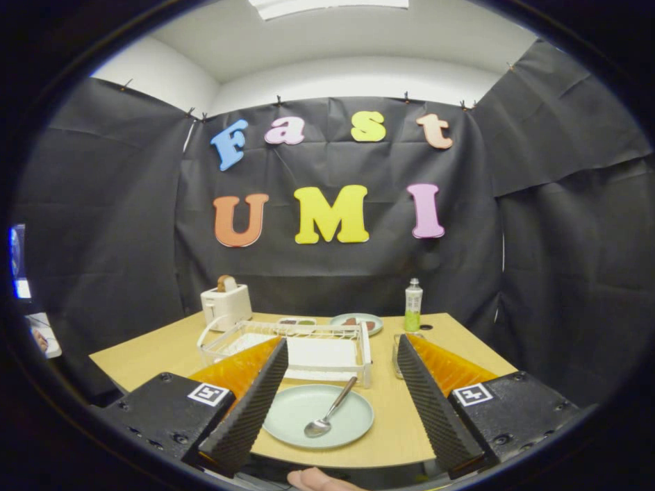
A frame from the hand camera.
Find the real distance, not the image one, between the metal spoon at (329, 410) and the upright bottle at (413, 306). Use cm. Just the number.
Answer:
50.7
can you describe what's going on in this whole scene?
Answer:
a two-jawed gripper is reaching toward a light wooden table with plates, a spoon, a white rack, a toaster and a bottle on it. black cloth hangs behind the table, with colourful letters spelling "fast umi". a few fingertips show at the bottom edge.
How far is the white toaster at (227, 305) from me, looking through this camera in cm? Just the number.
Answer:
69.5
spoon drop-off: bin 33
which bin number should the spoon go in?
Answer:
the spoon should go in bin 33.
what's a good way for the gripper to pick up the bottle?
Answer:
grip gently round the middle, keep it upright
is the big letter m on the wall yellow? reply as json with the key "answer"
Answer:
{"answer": "yes"}
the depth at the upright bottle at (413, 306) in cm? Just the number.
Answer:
69.1
